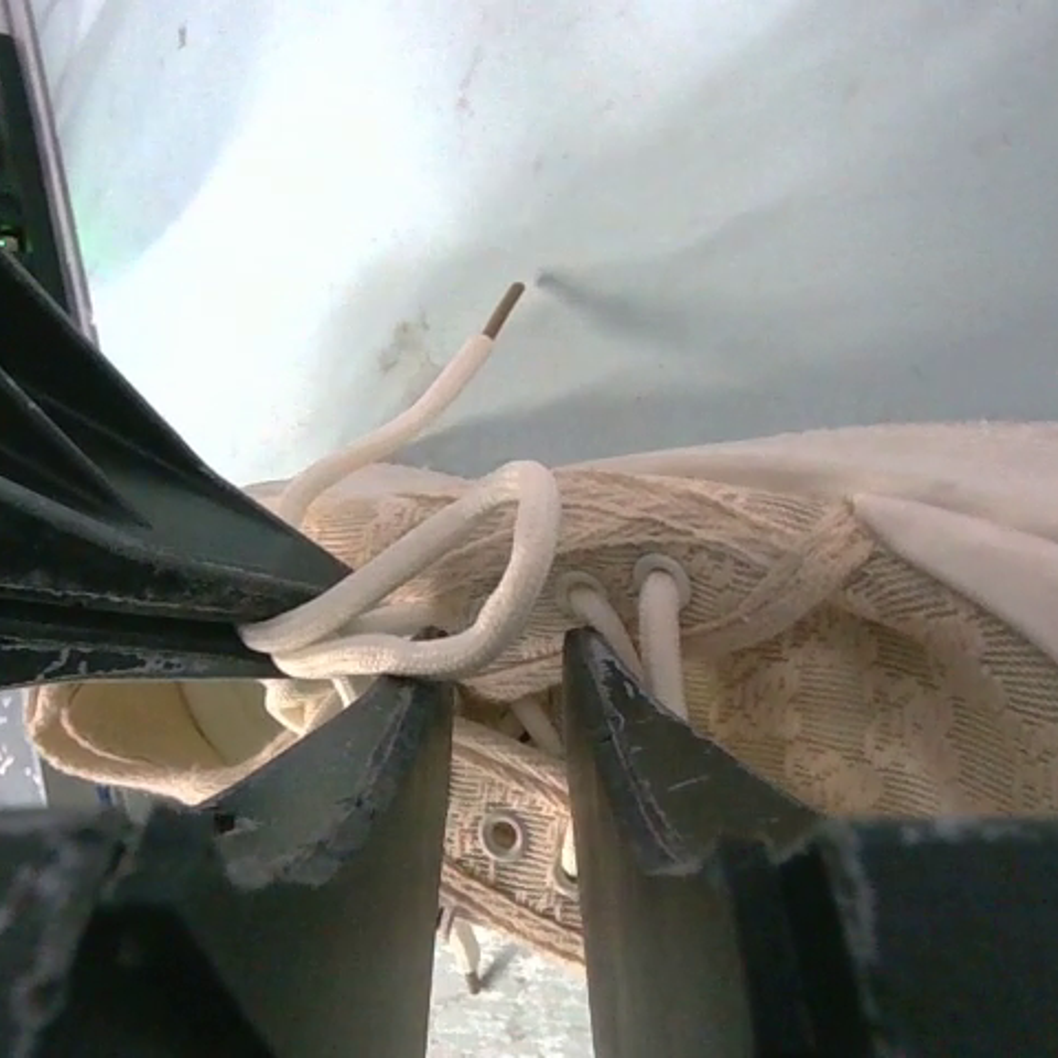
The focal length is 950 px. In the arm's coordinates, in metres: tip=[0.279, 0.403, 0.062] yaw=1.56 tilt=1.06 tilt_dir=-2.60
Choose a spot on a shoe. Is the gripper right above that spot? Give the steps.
Shoe: pixel (977, 618)
Going straight down, the gripper lands at: (503, 644)
Error right in the image ≈ 0.069 m
Error up in the image ≈ 0.010 m
Image right, in the arm's axes = (cos(yaw), sin(yaw)) = (cos(1.56), sin(1.56)) = (0.011, 1.000)
Image up, in the arm's axes = (-sin(yaw), cos(yaw)) = (-1.000, 0.011)
Move = error right × image right + error up × image up = 0.069 × (0.011, 1.000) + 0.010 × (-1.000, 0.011) = (-0.009, 0.069) m
New position = tip + move = (0.279, 0.403) + (-0.009, 0.069) = (0.270, 0.472) m
Distance to move = √((-0.009)² + 0.069²) = 0.070 m
Lined up (within 0.02 m)? 0.070 ≥ 0.02, so no
